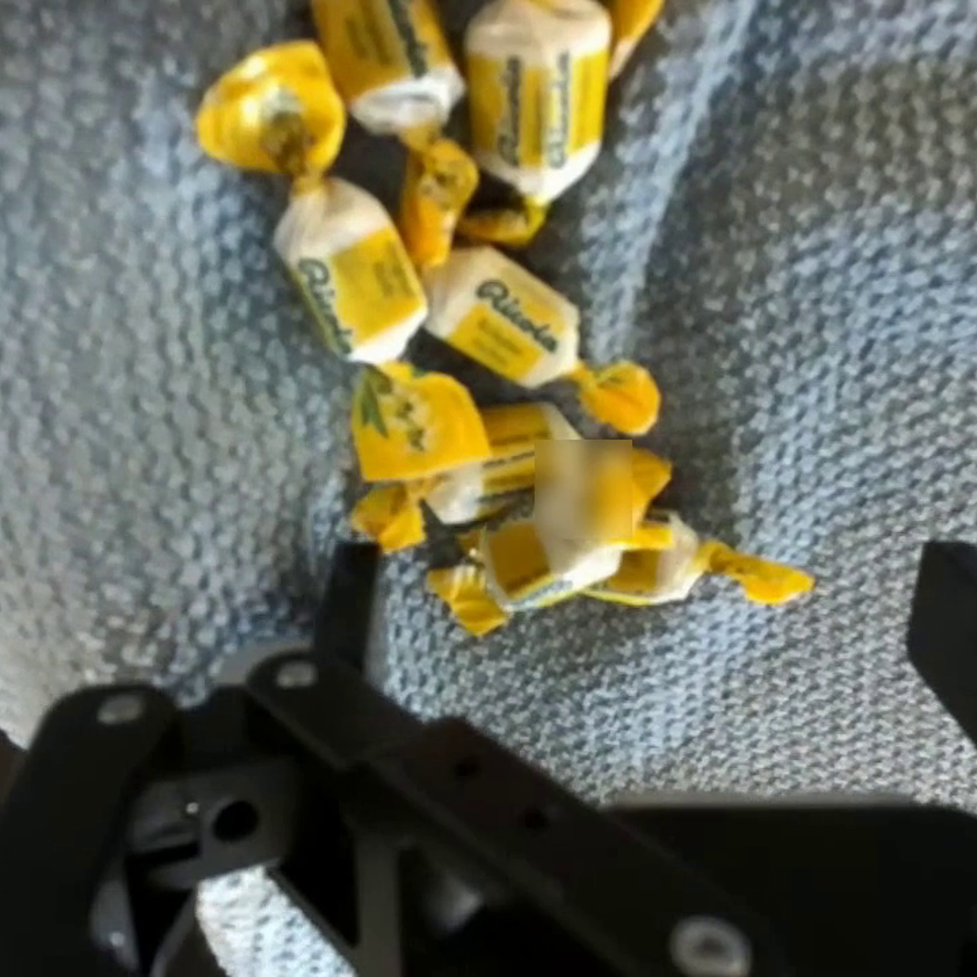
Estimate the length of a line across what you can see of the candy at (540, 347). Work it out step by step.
Physical size ≈ 1.4 cm
Opposite edges: (518, 383), (569, 302)
Size in pixels = √((569 − 518)² + (383 − 302)²) = 96 px
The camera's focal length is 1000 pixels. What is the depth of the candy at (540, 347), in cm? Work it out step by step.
Depth = focal length × physical size / size in pixels = 1000 × 1.4 / 96 = 14.6 cm
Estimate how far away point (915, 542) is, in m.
0.186
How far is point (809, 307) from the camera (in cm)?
16.0
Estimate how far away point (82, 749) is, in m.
0.101
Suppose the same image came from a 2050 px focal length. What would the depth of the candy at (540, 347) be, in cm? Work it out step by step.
Depth = focal length × physical size / size in pixels = 2050 × 1.4 / 96 = 29.9 cm
